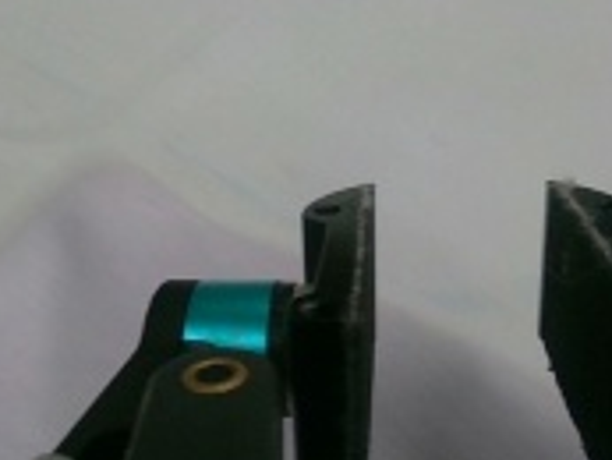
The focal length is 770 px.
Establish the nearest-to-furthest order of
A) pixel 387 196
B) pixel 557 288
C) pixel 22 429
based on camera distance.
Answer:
pixel 557 288 < pixel 22 429 < pixel 387 196

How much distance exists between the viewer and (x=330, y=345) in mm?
76

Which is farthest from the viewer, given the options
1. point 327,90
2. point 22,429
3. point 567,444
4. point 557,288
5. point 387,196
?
point 327,90

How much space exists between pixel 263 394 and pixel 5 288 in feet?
0.481

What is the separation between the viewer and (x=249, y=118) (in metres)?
0.220

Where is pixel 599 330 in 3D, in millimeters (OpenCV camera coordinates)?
(32, 11, 82)

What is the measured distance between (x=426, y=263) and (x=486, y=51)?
7.6 cm

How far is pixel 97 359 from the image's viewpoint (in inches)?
7.19

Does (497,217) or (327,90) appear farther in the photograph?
(327,90)

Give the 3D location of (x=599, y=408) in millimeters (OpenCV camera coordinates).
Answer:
(33, 20, 83)

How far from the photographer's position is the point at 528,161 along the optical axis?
19.8cm

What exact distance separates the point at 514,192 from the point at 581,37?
63 millimetres

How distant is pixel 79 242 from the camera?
0.666 ft

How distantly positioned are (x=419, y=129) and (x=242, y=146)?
49 mm

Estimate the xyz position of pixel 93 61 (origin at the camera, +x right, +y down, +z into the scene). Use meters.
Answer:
(-0.064, -0.052, 0.242)

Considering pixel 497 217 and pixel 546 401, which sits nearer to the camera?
pixel 546 401

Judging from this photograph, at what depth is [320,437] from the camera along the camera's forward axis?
0.079 meters

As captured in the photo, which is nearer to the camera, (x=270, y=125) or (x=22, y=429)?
(x=22, y=429)

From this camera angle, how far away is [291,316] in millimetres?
77

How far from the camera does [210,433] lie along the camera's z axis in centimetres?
6.4

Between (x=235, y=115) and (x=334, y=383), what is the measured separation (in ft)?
0.503

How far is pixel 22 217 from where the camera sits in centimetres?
21.0

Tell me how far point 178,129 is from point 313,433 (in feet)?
0.507
